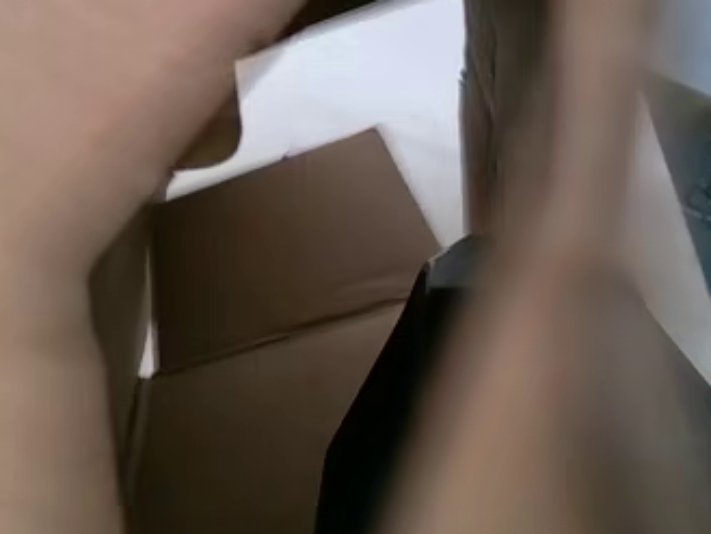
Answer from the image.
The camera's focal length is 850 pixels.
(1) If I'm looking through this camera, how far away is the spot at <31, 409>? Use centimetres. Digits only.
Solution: 6.0
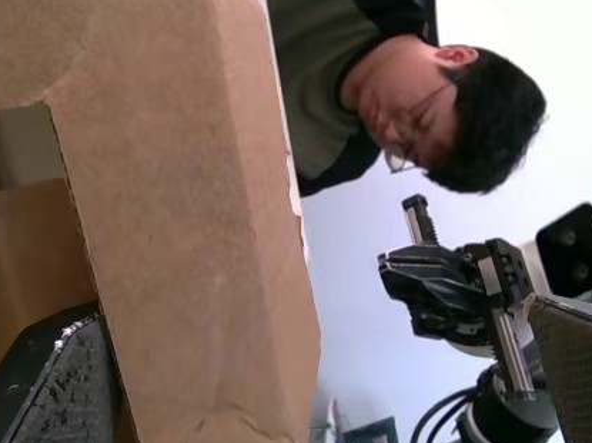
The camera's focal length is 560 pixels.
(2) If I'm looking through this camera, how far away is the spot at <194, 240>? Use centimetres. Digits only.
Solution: 8.5
